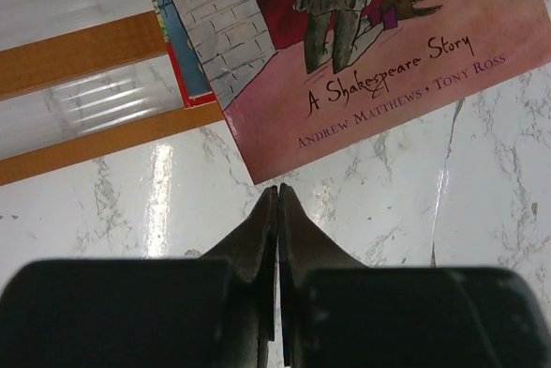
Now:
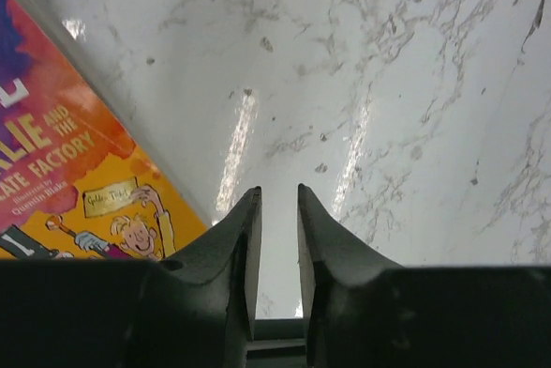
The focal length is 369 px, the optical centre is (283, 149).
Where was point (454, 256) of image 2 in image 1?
out of view
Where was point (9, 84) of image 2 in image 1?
out of view
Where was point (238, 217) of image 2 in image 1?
on the gripper
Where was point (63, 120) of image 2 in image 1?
out of view
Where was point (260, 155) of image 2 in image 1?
out of view
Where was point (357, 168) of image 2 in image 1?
out of view
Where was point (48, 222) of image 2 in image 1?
out of view
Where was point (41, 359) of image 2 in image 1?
on the gripper
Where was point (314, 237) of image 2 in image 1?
on the gripper
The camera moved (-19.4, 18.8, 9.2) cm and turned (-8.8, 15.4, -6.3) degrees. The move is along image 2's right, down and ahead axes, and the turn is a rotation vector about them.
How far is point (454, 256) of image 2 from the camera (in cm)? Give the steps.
Same point in image 1: out of view, so can't triangulate
Estimated depth ≈ 38.3 cm
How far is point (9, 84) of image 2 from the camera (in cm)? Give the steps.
Same point in image 1: out of view, so can't triangulate
Estimated depth ≈ 17.7 cm
